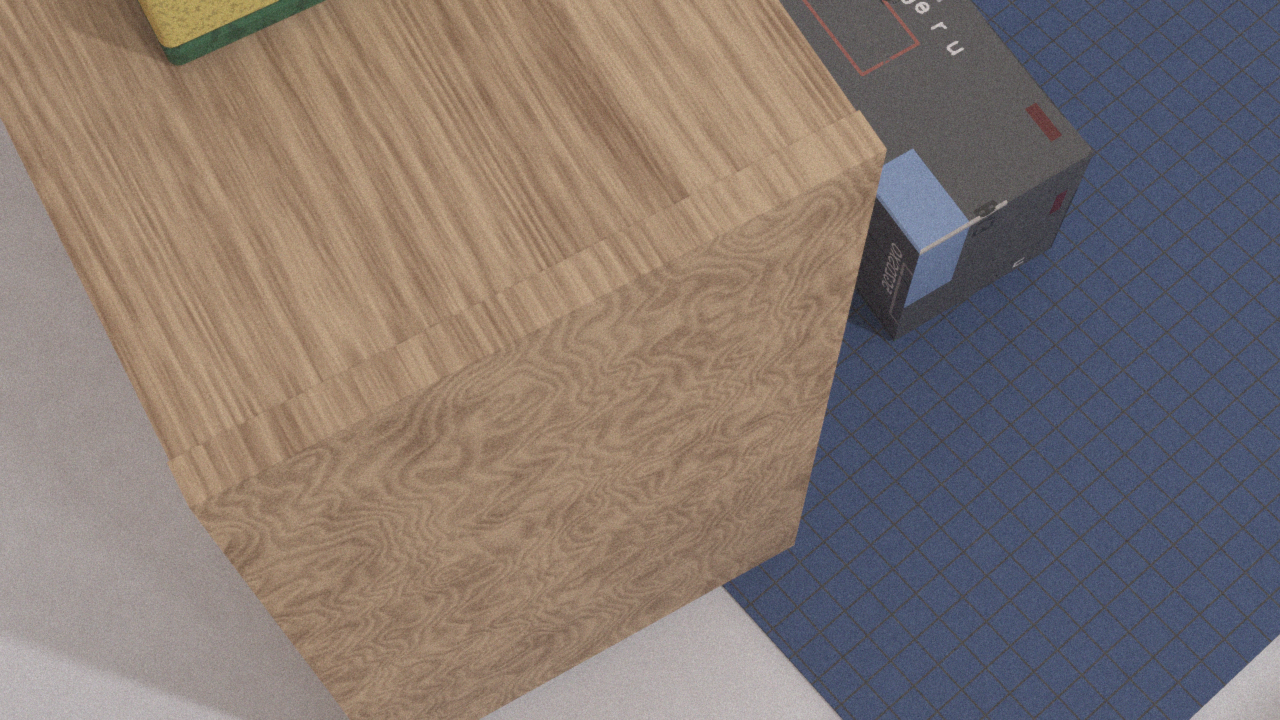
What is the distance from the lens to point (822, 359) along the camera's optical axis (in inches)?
18.71

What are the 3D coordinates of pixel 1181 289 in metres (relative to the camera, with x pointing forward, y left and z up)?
(0.672, -0.197, 0.026)

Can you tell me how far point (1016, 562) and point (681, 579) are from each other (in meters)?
0.122

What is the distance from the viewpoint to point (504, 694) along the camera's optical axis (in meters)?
0.603

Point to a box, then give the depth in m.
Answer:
(948, 150), 0.611 m

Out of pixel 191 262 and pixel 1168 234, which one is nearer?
pixel 191 262

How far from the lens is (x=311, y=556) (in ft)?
1.330

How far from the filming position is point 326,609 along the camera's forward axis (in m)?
0.440

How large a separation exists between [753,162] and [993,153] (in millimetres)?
252

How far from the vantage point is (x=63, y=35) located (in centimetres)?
39.1

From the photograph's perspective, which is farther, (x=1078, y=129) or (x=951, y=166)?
(x=1078, y=129)

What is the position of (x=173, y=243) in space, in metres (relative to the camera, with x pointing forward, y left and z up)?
(0.372, 0.094, 0.023)

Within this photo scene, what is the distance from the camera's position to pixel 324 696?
0.619 metres

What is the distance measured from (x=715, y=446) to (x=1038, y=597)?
0.617 ft

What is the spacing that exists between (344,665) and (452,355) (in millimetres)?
154

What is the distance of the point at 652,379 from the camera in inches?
16.62

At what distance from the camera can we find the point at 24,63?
0.388 meters

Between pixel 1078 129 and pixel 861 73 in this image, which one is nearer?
pixel 861 73
